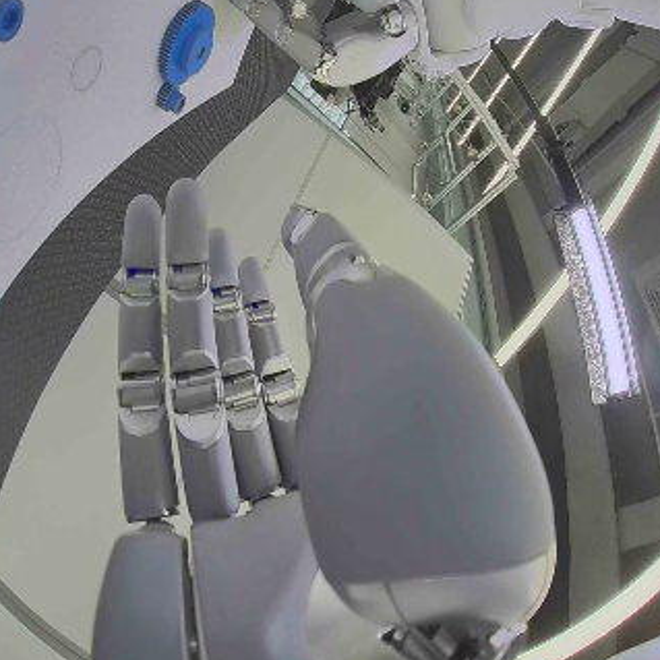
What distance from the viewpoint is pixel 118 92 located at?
13.2 cm

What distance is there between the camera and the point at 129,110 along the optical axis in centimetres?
15.4

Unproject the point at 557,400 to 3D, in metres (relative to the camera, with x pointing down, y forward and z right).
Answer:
(0.417, 1.593, 1.634)

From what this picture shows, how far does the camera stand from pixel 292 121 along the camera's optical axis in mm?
1041

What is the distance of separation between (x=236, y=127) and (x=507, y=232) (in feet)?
8.967

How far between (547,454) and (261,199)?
2.183 metres

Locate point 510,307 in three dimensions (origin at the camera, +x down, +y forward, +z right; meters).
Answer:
(-0.153, 2.149, 1.578)

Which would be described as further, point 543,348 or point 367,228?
point 543,348

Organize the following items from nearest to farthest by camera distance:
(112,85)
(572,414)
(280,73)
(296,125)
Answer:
(112,85)
(280,73)
(296,125)
(572,414)

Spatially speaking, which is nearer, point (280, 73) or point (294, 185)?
point (280, 73)

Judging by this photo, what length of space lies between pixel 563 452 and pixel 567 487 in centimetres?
19.9

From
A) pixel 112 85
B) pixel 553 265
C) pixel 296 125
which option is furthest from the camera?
pixel 553 265

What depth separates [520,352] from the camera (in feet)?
6.472

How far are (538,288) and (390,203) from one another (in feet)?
5.513

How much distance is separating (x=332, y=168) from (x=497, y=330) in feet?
6.115

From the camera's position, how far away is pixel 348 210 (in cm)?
114.9

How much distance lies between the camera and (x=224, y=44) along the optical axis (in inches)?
8.68

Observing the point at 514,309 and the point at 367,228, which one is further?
the point at 514,309

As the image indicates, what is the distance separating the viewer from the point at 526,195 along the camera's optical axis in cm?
223.3

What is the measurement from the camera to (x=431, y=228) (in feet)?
4.163

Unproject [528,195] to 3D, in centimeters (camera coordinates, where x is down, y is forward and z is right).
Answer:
(-105.2, 221.1, 195.5)

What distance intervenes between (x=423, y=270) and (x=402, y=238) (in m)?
0.162

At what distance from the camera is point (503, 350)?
1.963 m
